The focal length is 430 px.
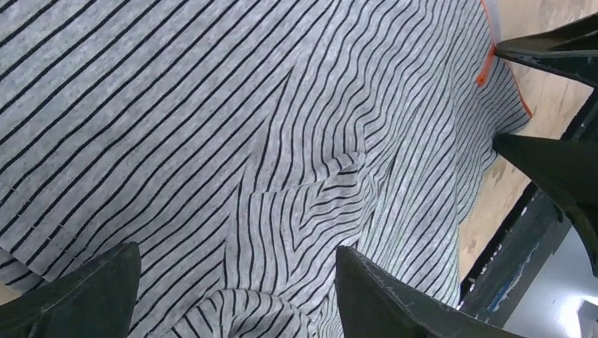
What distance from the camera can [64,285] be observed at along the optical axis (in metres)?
0.096

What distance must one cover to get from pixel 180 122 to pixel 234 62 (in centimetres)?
3.1

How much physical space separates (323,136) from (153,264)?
0.096m

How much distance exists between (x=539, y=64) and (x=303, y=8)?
0.161 metres

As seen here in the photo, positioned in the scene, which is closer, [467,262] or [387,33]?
[387,33]

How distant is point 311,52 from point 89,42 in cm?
9.3

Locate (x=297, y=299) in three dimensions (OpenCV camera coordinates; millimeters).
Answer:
(-1, 66, 218)

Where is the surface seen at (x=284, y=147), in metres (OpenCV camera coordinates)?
(-0.007, -0.009, 0.191)

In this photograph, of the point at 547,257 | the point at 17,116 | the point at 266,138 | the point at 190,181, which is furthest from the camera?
the point at 547,257

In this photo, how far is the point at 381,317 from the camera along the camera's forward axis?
3.71 inches

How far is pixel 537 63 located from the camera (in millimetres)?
266

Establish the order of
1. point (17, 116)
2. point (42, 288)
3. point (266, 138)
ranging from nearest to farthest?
point (42, 288) → point (17, 116) → point (266, 138)

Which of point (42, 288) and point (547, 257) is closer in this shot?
point (42, 288)

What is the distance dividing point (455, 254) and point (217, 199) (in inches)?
8.13

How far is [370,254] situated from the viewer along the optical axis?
0.264 m

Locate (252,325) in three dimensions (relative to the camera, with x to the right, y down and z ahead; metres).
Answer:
(-0.023, 0.075, 0.203)

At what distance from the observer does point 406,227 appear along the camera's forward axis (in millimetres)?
286

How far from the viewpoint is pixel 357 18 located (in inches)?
7.90

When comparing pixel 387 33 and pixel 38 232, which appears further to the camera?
pixel 387 33

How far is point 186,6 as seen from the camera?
0.145m

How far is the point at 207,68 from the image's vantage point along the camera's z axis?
0.156 meters

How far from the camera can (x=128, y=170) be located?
144 mm

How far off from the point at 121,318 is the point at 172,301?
0.054m
